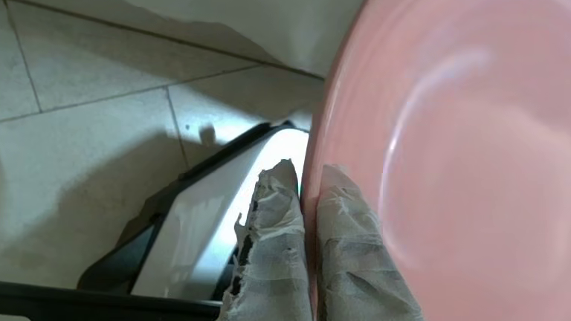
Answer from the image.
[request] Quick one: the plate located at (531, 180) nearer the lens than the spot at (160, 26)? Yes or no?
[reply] yes
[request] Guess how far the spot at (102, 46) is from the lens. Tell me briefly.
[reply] Its depth is about 27.6 inches.
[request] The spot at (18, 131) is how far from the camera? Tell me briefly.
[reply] Close to 25.8 inches.
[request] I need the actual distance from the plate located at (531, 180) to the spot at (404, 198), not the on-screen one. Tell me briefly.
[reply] About 2.1 inches apart.
